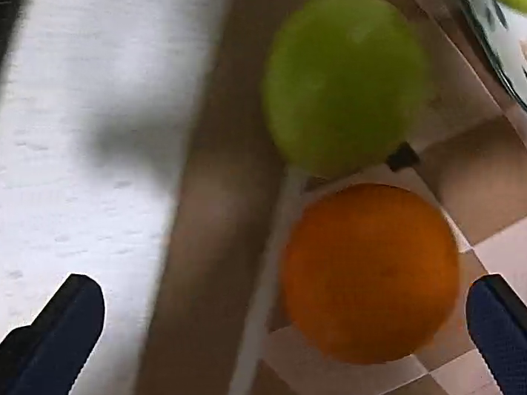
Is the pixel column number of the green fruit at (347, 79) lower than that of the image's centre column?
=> No
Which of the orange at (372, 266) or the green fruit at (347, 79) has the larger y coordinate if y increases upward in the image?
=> The green fruit
